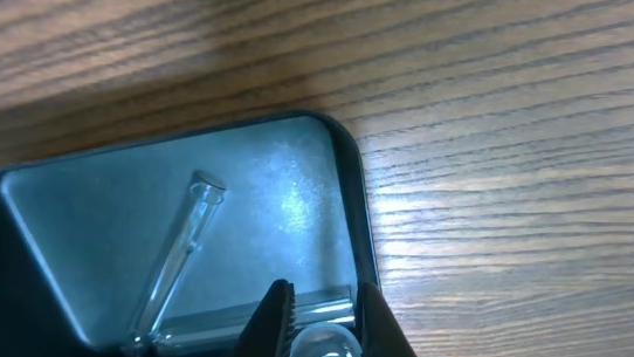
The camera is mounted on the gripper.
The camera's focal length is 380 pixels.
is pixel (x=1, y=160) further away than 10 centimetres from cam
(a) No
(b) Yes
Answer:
b
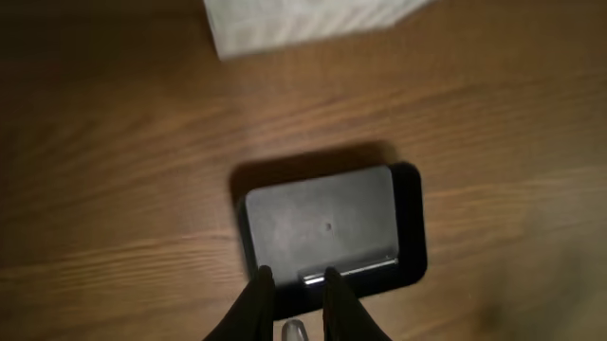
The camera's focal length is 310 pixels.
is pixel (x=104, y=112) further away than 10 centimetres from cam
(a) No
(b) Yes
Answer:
b
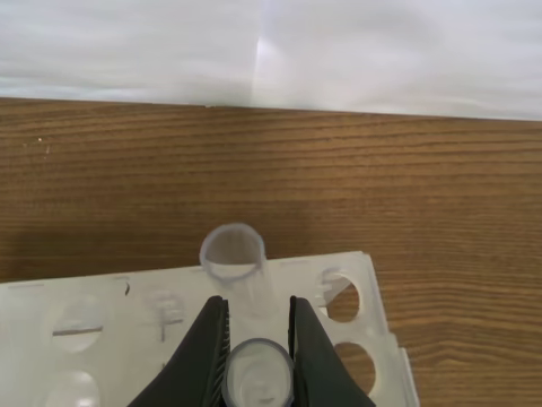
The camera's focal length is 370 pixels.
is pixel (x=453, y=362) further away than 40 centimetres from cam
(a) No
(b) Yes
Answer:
a
